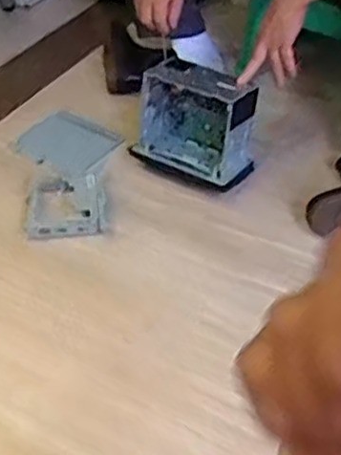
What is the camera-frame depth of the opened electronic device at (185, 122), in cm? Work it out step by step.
Opposite edges: (139, 120), (253, 161)
Actual size parallel to the image plane ≈ 21.3 cm
Size in pixels = √((253 - 139)² + (161 - 120)²) = 121 px
Focal length ≈ 690 px
Distance = focal length · actual size / size in pixels = 690 · 21.3 / 121 = 121.5 cm
